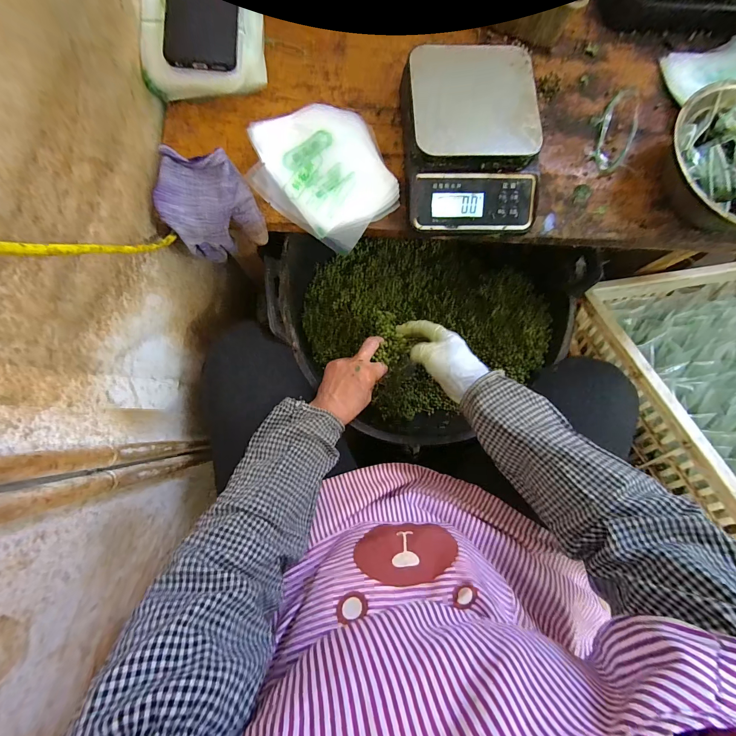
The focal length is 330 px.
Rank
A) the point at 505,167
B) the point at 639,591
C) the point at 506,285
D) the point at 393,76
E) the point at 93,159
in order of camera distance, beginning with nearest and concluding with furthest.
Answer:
the point at 639,591, the point at 93,159, the point at 505,167, the point at 393,76, the point at 506,285

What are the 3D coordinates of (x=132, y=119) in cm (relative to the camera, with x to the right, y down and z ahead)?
(-26.4, -27.9, 37.6)

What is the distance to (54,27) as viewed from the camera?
0.878 feet

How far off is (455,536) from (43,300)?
0.43 meters

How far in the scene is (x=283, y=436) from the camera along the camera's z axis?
1.230 feet

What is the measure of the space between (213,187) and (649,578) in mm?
553

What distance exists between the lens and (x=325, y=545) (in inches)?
14.24

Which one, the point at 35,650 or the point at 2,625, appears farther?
the point at 35,650

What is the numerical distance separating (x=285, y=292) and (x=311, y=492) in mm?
297

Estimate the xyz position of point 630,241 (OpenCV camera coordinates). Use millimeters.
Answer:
(329, -159, 421)

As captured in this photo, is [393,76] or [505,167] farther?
[393,76]

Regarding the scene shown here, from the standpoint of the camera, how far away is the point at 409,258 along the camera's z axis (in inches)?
26.19

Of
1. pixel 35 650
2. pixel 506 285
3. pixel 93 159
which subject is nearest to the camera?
pixel 35 650

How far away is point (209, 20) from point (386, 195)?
27.8 cm

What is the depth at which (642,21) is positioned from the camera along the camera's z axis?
1.523 feet

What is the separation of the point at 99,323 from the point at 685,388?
28.89 inches

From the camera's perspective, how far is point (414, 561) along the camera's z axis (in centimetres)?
32.1

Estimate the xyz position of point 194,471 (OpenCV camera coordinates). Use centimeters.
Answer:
(-27.4, 16.3, 52.8)

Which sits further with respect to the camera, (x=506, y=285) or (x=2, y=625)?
(x=506, y=285)

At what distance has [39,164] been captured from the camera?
263 millimetres

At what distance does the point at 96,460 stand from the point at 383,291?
0.49 meters

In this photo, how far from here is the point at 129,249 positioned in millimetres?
310

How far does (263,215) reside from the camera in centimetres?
39.3
